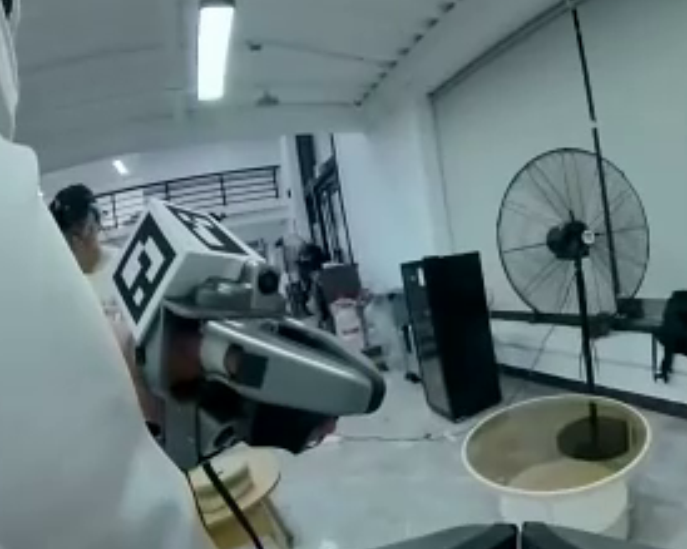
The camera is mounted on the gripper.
The spot at column 447, row 6 — depth, in m? A rough figure will do.
Answer: About 2.7 metres
The spot at column 495, row 6 — depth, in m? A rough figure will do.
Answer: About 2.3 metres
The spot at column 231, row 86 — depth, in m? A rough figure will do.
Answer: About 3.5 metres
The spot at column 668, row 304 — depth, in m? A rough figure will do.
Answer: About 1.4 metres
The spot at column 364, row 191 — depth, in m? A rough figure will do.
Answer: About 4.9 metres
The spot at column 374, row 129 — depth, in m? A rough figure will do.
Answer: About 4.4 metres
Give me the direct distance from the spot at column 364, row 191 to the spot at column 495, row 6. [m] A rough figure will do.
Answer: About 2.8 metres
Determine whether the spot at column 262, row 334 is positioned at a distance of less than 0.1 metres from the camera. Return a boolean.
Answer: False
